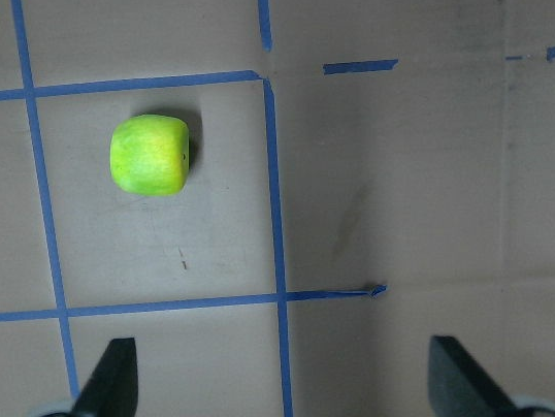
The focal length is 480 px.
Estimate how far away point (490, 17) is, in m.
0.465
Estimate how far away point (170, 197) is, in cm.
49.7
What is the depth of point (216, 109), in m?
0.481
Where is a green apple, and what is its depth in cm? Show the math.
Pixel: (150, 142)
Opposite edges: (149, 115), (149, 194)
Size in pixels = 194 − 115 = 79 px
Actual size ≈ 7.2 cm
Depth = focal length × actual size ÷ size in pixels = 480 × 7.2 ÷ 79 = 43.7 cm
